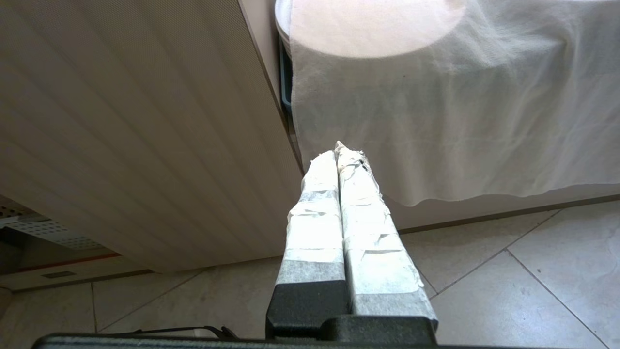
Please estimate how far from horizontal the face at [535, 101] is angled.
Around 80°

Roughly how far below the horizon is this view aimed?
Around 54°

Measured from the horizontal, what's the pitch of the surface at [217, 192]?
Around 90°

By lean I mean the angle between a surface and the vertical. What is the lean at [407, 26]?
Around 78°

